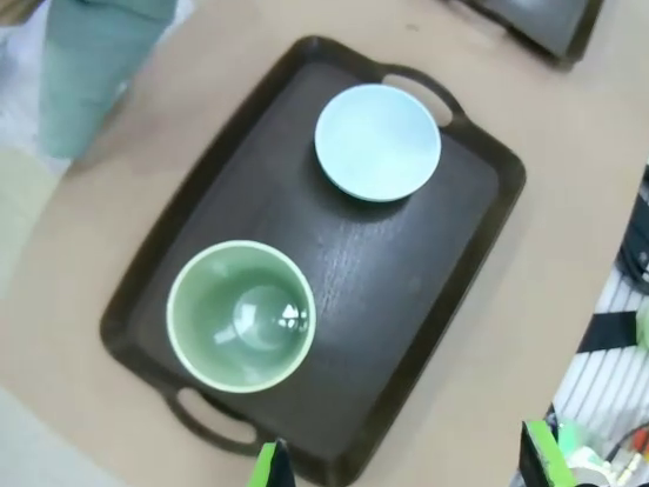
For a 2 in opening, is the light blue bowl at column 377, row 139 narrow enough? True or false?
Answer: false
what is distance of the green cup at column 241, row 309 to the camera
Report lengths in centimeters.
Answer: 38.7 cm
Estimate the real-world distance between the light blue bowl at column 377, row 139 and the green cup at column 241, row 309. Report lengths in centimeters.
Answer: 20.1 cm
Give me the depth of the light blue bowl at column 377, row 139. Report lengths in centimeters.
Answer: 36.9 cm
